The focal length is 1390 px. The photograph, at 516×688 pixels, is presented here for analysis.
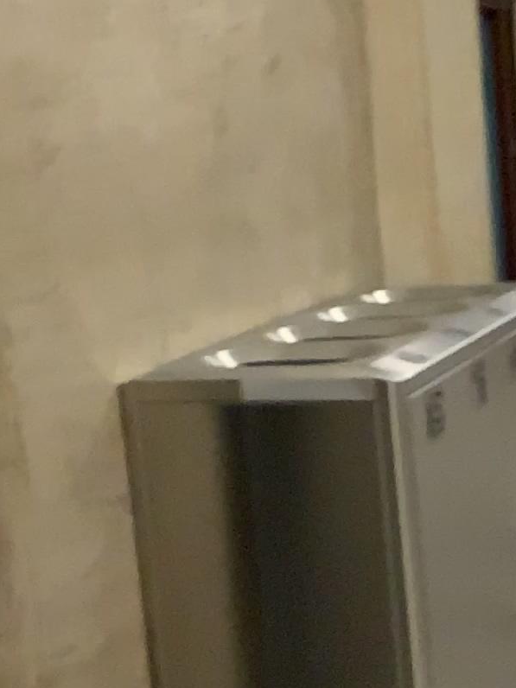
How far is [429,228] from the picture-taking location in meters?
4.02

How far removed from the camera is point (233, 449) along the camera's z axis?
8.58 ft

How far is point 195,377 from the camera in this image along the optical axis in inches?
105

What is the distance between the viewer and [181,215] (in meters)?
2.94

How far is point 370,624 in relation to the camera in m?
2.52

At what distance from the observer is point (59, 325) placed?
2.53m

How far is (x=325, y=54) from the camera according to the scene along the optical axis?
365 cm

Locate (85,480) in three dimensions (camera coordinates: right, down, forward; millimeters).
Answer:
(-315, 251, 2574)

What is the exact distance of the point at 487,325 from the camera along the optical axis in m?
2.88

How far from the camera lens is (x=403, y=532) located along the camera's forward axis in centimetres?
250
